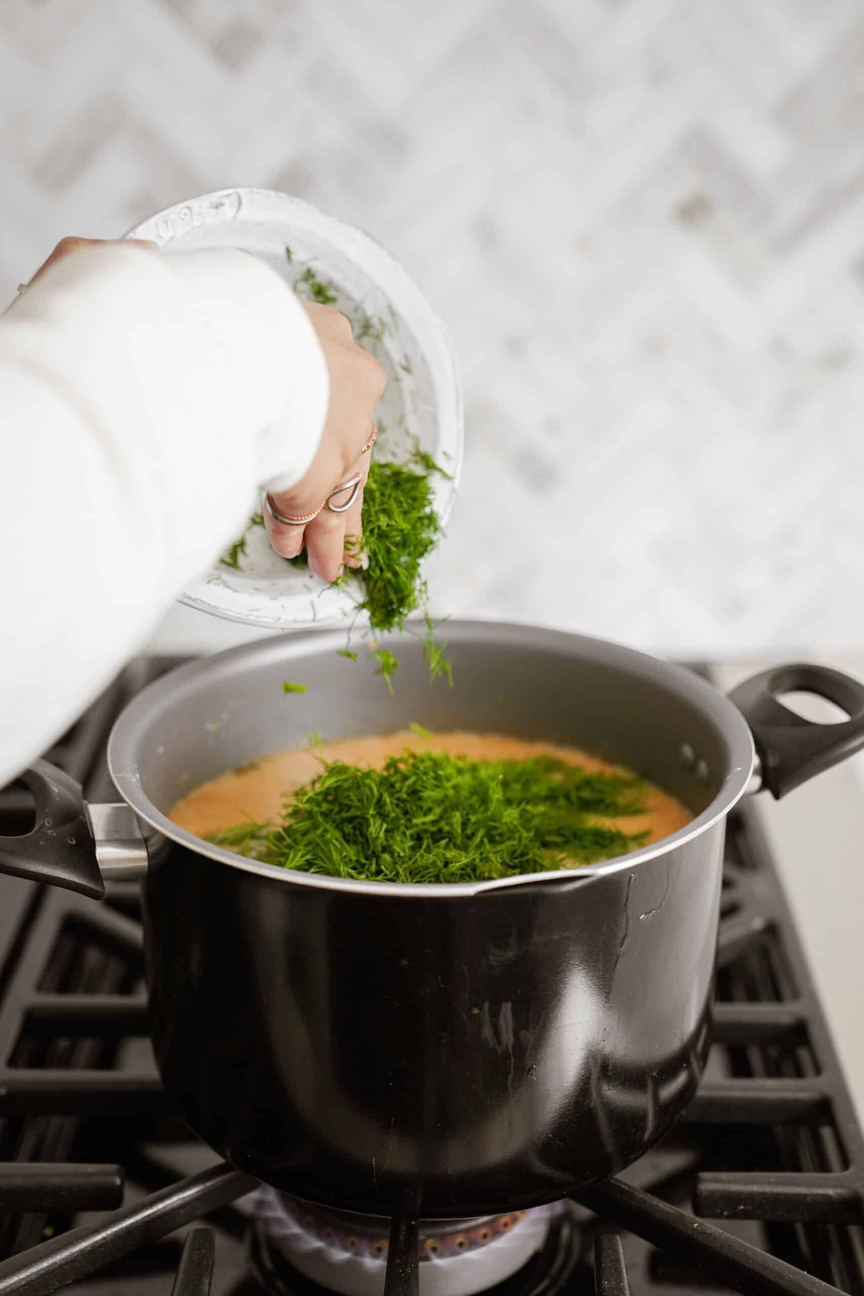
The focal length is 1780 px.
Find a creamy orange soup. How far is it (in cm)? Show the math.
Location: (303, 765)
Edges: (171, 811), (680, 804)
Size in the image = √((680 − 171)² + (811 − 804)²) = 509 px
Real size ≈ 22.8 cm
Distance from the camera = focal length × real size ÷ size in the image = 1780 × 22.8 ÷ 509 = 79.7 cm
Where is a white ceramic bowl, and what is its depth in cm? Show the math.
Location: (376, 329)
Edges: (321, 213), (333, 621)
Size in the image = √((333 − 321)² + (621 − 213)²) = 408 px
Real size ≈ 16.8 cm
Distance from the camera = focal length × real size ÷ size in the image = 1780 × 16.8 ÷ 408 = 73.3 cm
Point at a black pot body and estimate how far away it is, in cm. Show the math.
Location: (432, 971)
Edges: (152, 1002), (716, 873)
Size in the image = √((716 − 152)² + (1002 − 873)²) = 579 px
Real size ≈ 20.1 cm
Distance from the camera = focal length × real size ÷ size in the image = 1780 × 20.1 ÷ 579 = 61.8 cm
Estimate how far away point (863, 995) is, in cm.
76.5
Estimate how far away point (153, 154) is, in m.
0.969
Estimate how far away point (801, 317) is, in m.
1.012
